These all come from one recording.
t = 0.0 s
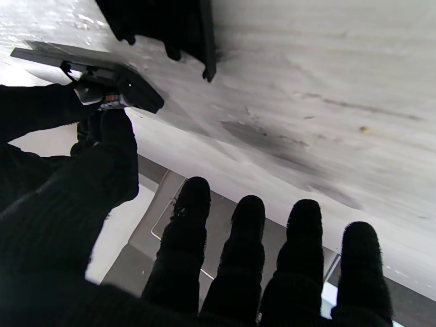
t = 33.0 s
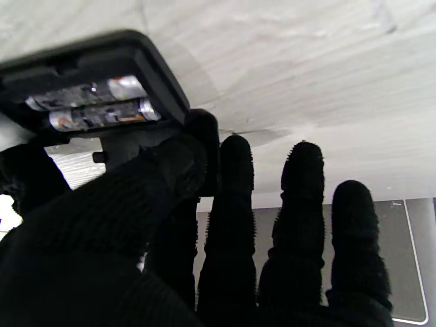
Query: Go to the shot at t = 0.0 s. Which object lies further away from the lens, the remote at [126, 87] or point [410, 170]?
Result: the remote at [126, 87]
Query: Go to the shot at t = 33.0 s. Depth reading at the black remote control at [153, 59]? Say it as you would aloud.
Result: seven centimetres
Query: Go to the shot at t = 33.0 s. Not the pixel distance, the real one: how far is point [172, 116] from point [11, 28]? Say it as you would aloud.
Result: five centimetres
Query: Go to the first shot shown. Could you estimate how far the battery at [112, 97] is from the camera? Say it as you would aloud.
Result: fourteen centimetres
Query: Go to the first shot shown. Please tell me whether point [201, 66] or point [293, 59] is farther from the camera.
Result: point [201, 66]
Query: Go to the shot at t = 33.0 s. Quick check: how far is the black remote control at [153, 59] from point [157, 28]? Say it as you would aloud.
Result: one centimetre
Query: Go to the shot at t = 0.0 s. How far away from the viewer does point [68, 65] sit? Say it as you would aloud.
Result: fourteen centimetres
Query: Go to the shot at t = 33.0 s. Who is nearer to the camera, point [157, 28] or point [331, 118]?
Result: point [157, 28]
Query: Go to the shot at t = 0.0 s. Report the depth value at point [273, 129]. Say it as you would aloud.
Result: eleven centimetres
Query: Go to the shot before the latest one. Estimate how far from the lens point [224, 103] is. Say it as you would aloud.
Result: eleven centimetres
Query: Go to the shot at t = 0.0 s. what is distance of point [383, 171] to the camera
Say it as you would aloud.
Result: nine centimetres
